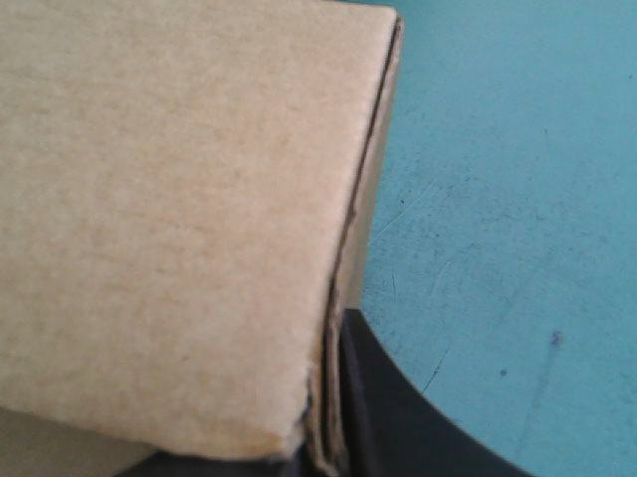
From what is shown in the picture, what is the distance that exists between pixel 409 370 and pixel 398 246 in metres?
0.074

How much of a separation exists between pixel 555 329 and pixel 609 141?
14.6 cm

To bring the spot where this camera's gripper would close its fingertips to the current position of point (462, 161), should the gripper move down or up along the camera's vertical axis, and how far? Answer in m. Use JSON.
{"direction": "up", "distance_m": 0.069}

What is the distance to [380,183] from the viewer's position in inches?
12.84

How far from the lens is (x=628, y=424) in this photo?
26.5cm

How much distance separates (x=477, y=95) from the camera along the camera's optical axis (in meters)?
0.359

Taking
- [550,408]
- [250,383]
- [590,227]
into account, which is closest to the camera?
[250,383]

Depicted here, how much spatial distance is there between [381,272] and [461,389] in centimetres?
7.7

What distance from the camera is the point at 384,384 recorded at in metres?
0.086

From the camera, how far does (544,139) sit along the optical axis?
1.126ft

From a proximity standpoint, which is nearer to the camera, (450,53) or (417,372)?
(417,372)

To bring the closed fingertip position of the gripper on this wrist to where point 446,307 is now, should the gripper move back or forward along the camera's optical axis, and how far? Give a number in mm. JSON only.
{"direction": "forward", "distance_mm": 169}

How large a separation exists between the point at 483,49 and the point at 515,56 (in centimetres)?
2.4

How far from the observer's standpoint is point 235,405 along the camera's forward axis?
0.074 meters

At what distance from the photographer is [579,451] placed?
0.850 ft

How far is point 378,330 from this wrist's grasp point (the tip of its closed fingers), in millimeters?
169

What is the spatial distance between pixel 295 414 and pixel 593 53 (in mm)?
404

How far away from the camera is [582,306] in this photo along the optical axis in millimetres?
293

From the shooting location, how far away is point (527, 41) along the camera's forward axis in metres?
0.383

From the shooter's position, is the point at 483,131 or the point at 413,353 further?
the point at 483,131

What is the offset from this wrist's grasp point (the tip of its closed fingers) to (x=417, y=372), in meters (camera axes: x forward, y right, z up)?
(0.152, 0.054, -0.055)

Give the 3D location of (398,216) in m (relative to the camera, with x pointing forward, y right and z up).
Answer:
(0.316, 0.052, 0.000)

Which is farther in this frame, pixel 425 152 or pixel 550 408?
pixel 425 152

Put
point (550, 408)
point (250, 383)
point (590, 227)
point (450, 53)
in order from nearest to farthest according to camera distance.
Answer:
point (250, 383) → point (550, 408) → point (590, 227) → point (450, 53)

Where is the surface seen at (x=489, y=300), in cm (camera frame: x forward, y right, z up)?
(29.3, 10.2, -5.1)

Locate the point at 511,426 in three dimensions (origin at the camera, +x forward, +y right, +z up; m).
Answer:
(0.264, 0.103, -0.113)

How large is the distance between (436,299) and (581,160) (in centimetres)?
14.6
